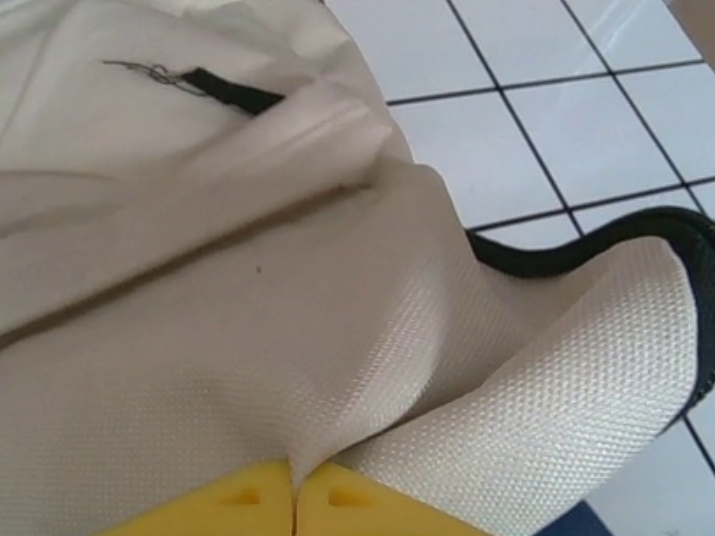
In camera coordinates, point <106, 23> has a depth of 0.36 m.
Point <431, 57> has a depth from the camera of 0.48 m.
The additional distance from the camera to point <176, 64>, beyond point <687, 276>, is 0.26 m.
